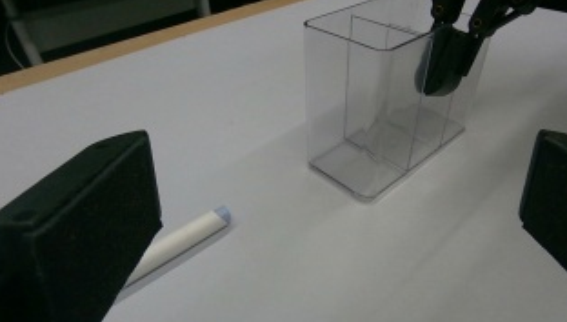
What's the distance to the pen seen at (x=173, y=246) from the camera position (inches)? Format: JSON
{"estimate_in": 8.9}

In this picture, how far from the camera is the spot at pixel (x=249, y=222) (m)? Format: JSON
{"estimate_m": 0.251}

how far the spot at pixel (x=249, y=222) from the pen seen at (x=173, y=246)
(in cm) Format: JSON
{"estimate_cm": 4.8}

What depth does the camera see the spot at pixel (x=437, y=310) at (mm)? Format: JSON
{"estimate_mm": 193}

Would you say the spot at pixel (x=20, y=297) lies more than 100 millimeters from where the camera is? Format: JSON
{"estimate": false}

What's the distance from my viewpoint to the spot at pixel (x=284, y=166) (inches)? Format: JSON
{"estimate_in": 11.5}

